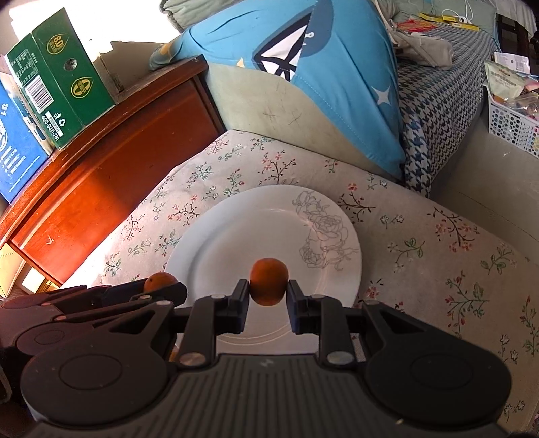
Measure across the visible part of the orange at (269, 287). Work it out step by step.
True size ≈ 2.7 cm
Edge pixels: (269, 258), (269, 305)
Size in pixels = 305 - 258 = 47 px
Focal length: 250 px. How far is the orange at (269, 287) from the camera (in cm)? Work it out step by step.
Distance = focal length × true size / size in pixels = 250 × 2.7 / 47 = 14.4 cm
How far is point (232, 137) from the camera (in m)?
0.415
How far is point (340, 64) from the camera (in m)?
0.190
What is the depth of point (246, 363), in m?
0.055
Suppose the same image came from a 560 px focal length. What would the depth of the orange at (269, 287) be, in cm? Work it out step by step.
Distance = focal length × true size / size in pixels = 560 × 2.7 / 47 = 32.2 cm
